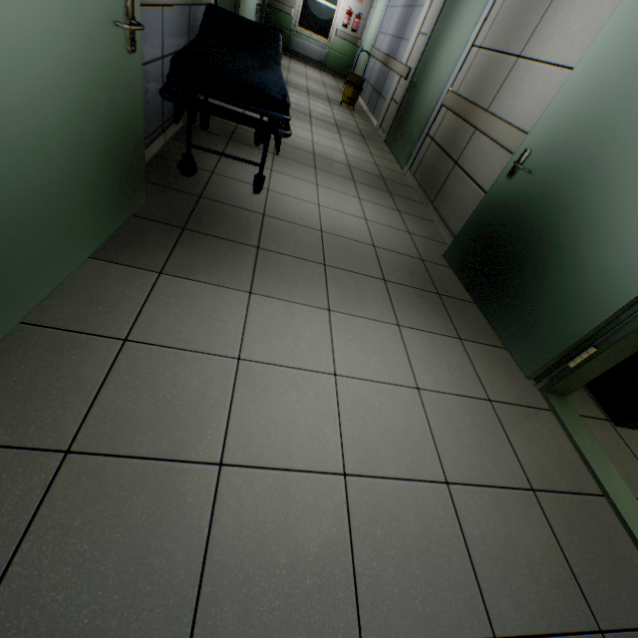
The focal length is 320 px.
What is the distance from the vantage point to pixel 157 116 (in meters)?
2.66

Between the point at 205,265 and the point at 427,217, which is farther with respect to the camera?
the point at 427,217

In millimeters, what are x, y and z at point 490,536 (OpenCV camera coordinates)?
(722, 914, 1339)

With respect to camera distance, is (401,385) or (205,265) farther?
(205,265)

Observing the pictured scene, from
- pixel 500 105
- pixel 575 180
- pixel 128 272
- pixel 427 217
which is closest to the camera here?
pixel 128 272

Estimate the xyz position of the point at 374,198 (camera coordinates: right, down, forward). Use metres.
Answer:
(0.65, -1.41, 3.73)

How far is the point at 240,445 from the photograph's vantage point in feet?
4.16

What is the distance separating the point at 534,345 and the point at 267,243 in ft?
6.46

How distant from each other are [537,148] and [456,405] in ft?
6.45

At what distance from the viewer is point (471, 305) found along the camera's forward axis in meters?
2.69

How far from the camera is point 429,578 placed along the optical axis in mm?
1154

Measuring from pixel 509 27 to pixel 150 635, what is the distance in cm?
509

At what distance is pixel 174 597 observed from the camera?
910 millimetres

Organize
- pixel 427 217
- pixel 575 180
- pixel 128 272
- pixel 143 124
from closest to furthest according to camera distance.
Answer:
pixel 128 272
pixel 143 124
pixel 575 180
pixel 427 217

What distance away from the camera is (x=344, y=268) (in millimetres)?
2443

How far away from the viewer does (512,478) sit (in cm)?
159

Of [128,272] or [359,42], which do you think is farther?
[359,42]

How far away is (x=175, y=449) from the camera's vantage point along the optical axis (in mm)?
1181

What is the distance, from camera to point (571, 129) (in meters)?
2.09

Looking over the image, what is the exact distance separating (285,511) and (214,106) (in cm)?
237

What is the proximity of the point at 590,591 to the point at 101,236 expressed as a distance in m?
2.80

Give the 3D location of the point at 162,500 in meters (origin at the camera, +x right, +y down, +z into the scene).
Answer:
(-0.52, 0.60, 1.06)

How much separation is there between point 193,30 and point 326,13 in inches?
374
